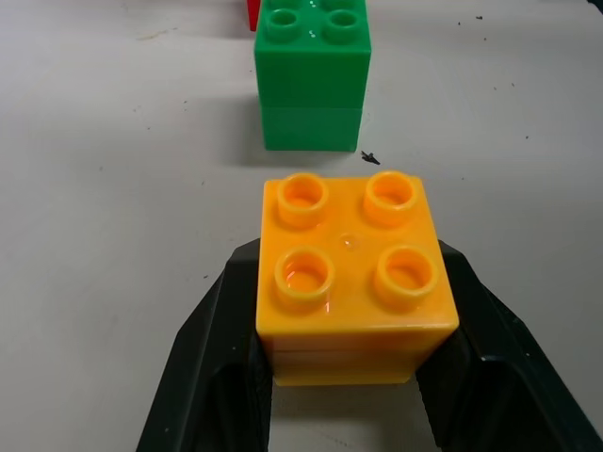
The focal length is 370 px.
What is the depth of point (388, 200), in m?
0.076
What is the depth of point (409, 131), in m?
0.138
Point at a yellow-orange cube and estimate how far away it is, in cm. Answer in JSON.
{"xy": [356, 308], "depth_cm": 6.3}
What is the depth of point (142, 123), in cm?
14.1
